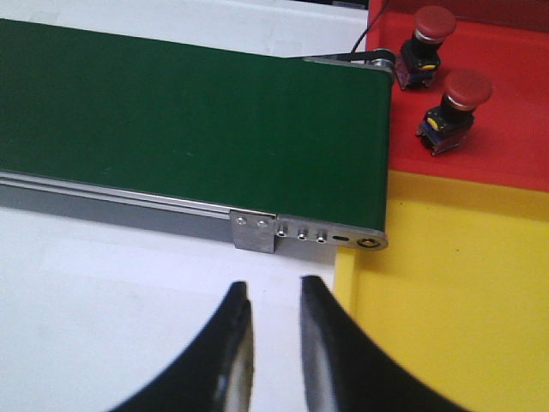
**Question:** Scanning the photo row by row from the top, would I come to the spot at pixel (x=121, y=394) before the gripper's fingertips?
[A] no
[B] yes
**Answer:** A

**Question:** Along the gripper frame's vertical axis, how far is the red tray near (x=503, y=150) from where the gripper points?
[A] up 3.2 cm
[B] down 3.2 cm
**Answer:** B

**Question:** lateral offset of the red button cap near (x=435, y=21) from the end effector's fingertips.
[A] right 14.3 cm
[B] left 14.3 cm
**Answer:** A

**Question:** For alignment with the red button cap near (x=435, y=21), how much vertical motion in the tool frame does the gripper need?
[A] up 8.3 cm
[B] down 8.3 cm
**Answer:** A

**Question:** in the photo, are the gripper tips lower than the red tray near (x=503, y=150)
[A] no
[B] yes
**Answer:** B

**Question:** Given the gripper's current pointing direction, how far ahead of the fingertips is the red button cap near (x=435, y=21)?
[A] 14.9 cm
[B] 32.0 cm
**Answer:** B

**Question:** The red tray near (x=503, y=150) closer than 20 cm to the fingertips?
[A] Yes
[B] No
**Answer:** B

